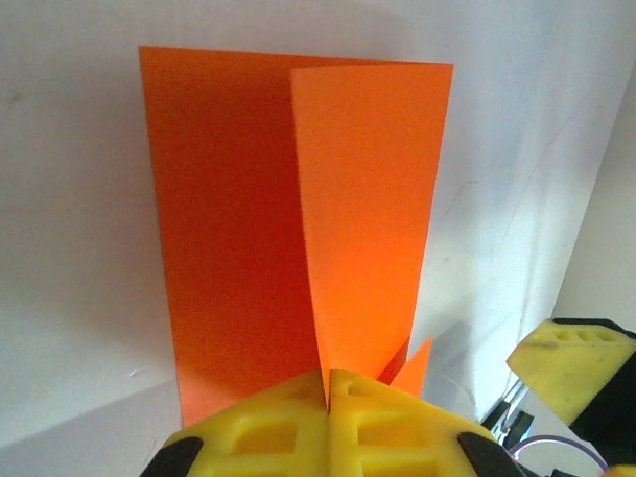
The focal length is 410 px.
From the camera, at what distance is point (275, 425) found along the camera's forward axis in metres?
0.07

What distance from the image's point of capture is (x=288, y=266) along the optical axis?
124 mm

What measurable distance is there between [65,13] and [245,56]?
1.47 inches

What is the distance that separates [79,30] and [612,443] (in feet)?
0.93

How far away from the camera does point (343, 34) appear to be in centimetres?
11.7

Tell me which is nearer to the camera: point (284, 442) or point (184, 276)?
point (284, 442)

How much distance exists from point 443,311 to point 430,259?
0.171 feet

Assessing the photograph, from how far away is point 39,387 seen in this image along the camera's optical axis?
0.277 ft

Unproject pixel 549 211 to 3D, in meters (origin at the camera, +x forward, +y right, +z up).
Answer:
(0.375, 0.215, 0.025)

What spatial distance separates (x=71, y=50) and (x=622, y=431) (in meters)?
0.28

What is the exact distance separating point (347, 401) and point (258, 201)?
2.22 inches

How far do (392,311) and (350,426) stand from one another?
0.12 meters

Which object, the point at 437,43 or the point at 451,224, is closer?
the point at 437,43

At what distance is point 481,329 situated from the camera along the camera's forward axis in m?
0.32

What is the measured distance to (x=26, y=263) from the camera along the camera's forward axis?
0.249 feet

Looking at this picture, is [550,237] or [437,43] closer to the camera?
[437,43]

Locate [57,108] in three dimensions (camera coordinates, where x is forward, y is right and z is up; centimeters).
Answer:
(7.2, -4.6, 2.3)

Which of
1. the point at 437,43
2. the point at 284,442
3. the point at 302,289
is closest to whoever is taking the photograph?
the point at 284,442

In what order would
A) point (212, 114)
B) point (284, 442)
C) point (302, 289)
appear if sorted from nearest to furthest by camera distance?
point (284, 442)
point (212, 114)
point (302, 289)

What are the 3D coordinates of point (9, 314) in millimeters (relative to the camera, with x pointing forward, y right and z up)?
(76, -57, -14)

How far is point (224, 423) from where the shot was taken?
0.222 ft

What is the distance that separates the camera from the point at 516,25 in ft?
0.65

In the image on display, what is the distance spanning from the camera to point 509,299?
35.8 cm
